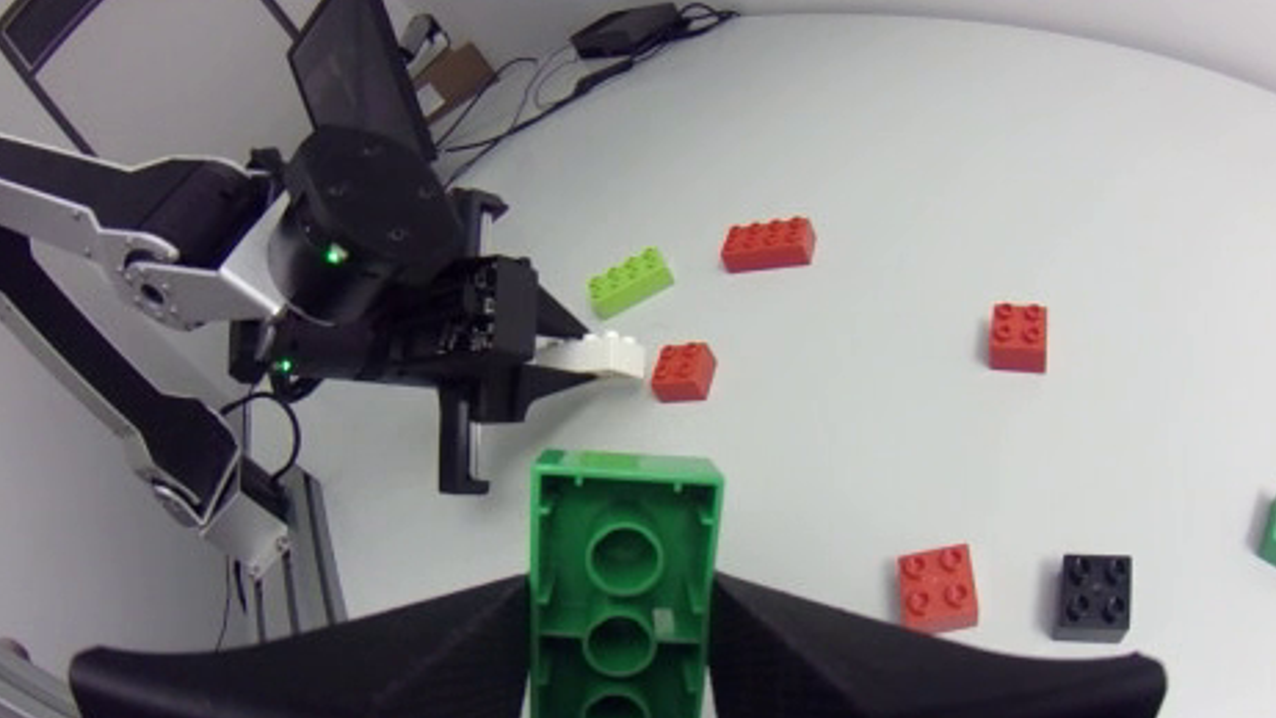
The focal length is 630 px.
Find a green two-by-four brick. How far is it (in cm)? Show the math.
Position in the image: (636, 277)
Opposite edges: (591, 303), (664, 264)
Apparent size = sqrt((664 - 591)**2 + (303 - 264)**2) = 83 px
Actual size ~ 6.3 cm
Depth = focal length * actual size / apparent size = 630 * 6.3 / 83 = 47.8 cm
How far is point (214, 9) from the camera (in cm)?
174.2
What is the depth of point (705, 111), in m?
0.665
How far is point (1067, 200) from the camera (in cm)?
33.0
